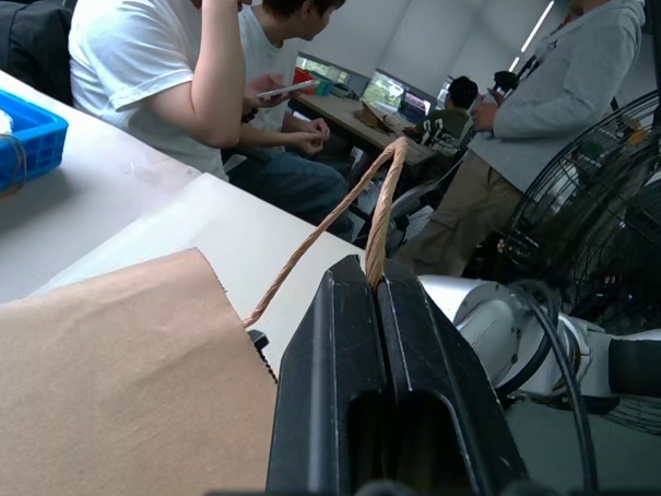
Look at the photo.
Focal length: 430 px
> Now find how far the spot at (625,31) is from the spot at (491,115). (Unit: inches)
13.7
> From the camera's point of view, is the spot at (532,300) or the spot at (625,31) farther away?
spot at (625,31)
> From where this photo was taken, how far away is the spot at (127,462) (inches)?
4.8
